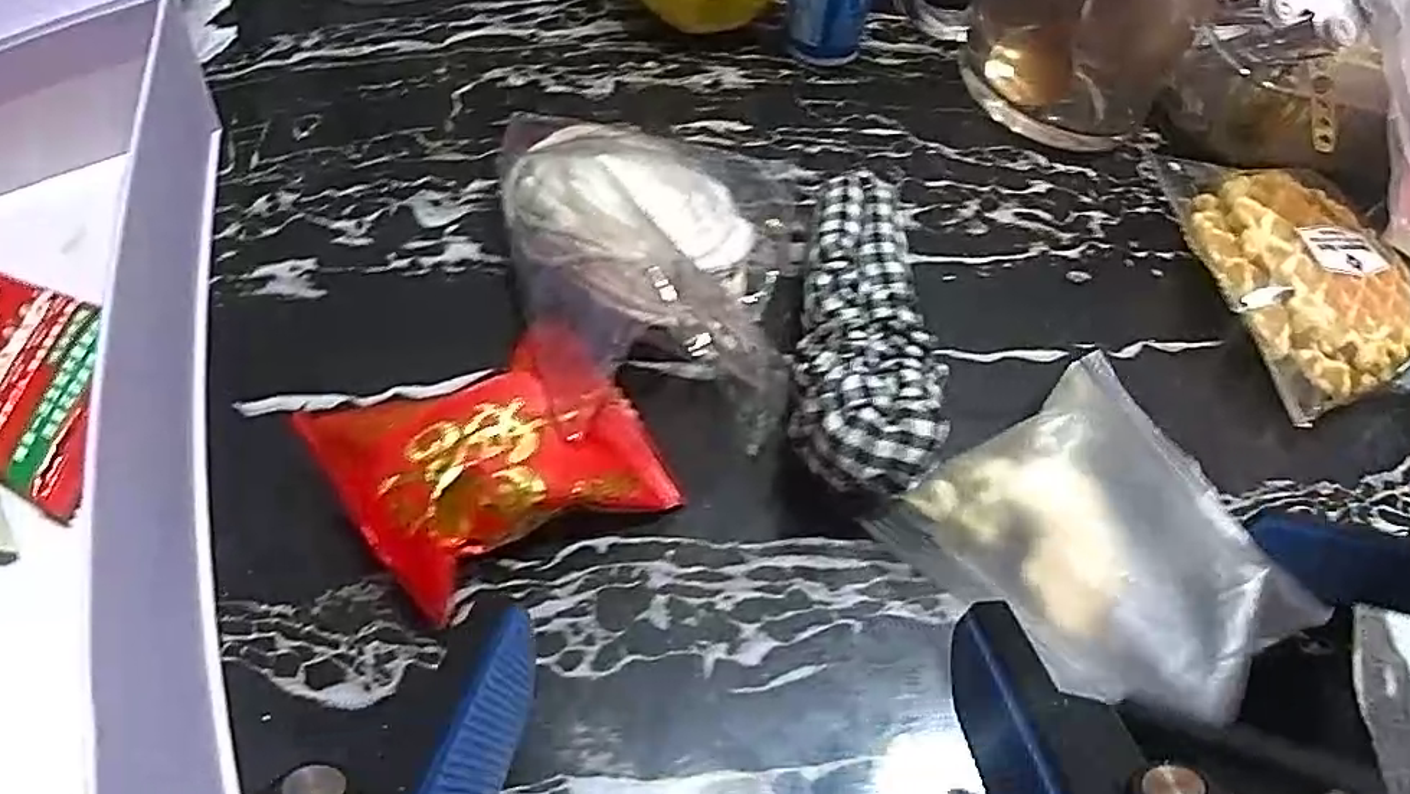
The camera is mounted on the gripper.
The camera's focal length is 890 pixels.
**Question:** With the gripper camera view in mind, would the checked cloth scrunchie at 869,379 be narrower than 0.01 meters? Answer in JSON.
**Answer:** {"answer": false}

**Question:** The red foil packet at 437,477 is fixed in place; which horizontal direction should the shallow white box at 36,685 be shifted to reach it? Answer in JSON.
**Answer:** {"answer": "right"}

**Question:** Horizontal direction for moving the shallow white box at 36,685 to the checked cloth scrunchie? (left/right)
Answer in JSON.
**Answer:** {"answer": "right"}

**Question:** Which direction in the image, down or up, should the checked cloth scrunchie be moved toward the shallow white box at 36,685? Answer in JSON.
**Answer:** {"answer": "down"}

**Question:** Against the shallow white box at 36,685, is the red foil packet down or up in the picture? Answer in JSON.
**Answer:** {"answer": "up"}

